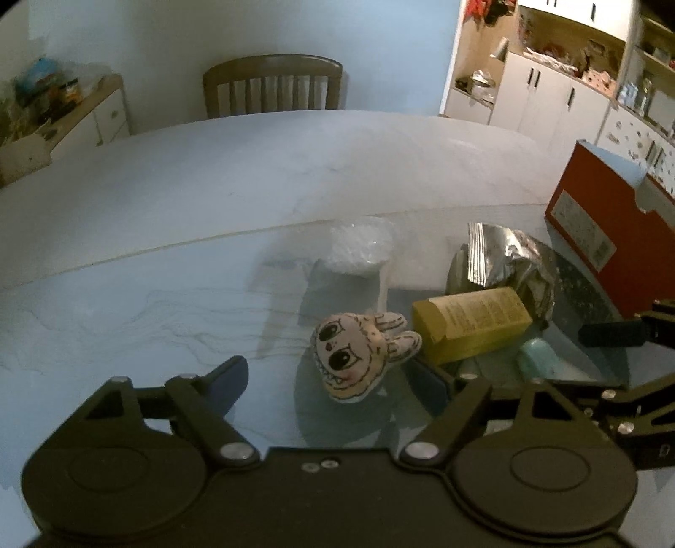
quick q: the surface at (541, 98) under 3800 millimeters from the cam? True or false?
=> True.
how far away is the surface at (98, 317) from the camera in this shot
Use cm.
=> Approx. 18.3 centimeters.
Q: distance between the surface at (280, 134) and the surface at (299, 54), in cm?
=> Approx. 69.9 centimeters.
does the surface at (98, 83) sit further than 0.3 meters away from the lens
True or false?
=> True.
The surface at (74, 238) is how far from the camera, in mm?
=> Approx. 235 millimeters.
